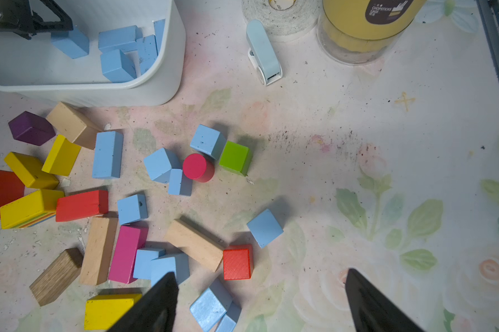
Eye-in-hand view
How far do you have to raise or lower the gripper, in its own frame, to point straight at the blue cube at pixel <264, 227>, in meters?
down 0.058
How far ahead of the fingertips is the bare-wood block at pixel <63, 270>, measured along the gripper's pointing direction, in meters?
0.094
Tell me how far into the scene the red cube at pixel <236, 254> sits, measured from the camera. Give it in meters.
0.207
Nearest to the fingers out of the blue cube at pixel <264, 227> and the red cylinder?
blue cube
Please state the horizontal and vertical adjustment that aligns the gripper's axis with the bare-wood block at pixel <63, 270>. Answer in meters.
left 0.245, down 0.122
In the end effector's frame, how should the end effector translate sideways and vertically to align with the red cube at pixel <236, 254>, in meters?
left 0.024, down 0.081
